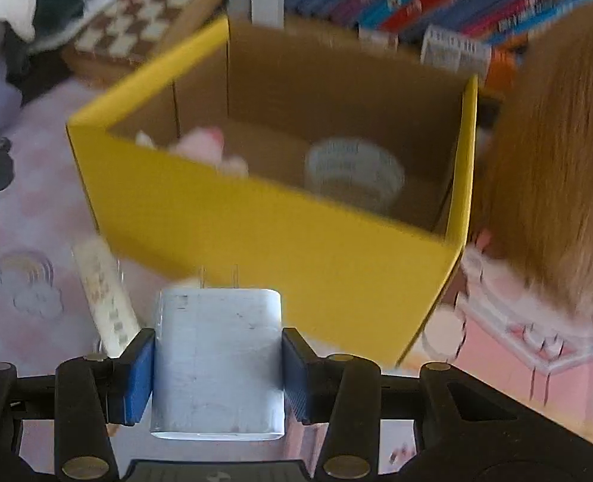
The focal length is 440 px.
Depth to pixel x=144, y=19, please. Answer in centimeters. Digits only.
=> 47.6
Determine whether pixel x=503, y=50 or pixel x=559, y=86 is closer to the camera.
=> pixel x=559, y=86
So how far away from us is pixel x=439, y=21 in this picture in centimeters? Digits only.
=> 51.2
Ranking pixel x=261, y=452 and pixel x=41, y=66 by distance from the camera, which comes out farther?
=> pixel x=41, y=66
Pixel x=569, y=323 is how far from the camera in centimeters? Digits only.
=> 31.3
